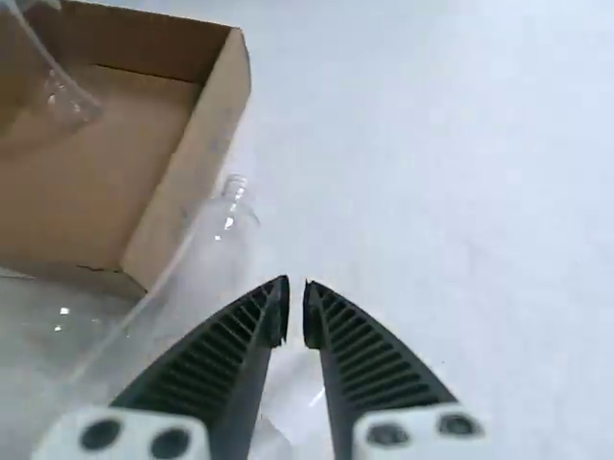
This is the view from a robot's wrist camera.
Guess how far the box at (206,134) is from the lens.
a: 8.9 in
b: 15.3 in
a
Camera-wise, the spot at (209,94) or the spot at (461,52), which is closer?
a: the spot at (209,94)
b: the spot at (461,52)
a
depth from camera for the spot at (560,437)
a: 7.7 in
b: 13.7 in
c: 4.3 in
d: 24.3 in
a
